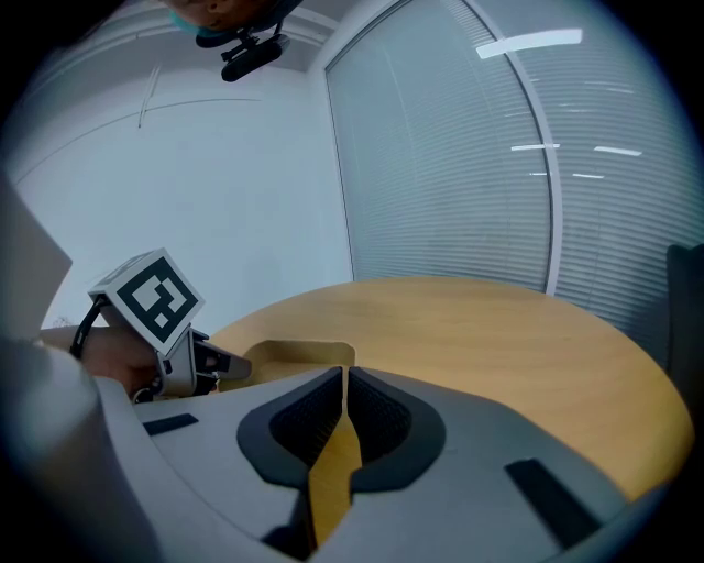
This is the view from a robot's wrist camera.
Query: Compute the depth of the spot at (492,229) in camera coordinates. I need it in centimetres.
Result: Roughly 47.0 cm.
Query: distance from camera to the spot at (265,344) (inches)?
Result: Roughly 9.0 in.
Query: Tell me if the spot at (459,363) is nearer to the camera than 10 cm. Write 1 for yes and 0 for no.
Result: 0
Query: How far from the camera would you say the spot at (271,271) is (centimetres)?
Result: Roughly 95.4 cm.
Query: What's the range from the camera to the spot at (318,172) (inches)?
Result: Roughly 41.0 in.
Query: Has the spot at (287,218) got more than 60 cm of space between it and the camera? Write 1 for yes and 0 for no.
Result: 1
